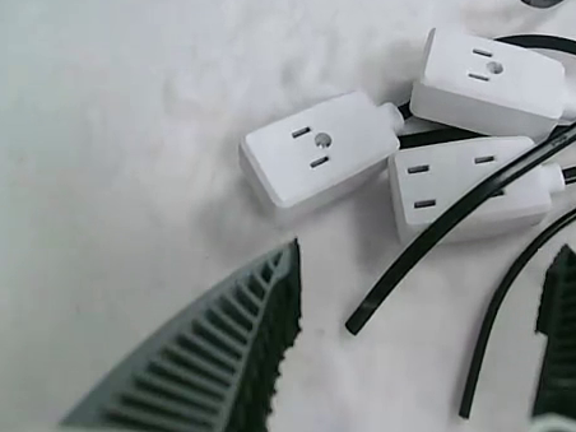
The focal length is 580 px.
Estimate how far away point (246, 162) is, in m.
0.17
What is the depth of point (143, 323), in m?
0.18
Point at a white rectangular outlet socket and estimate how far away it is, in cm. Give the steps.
Position in the image: (303, 159)
Edge pixels: (252, 184), (389, 121)
Span in the image = √((389 − 252)² + (184 − 121)²) = 151 px
Physical span ≈ 4.5 cm
Depth = focal length × physical span / span in the image = 580 × 4.5 / 151 = 17.3 cm
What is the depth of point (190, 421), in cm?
8.1
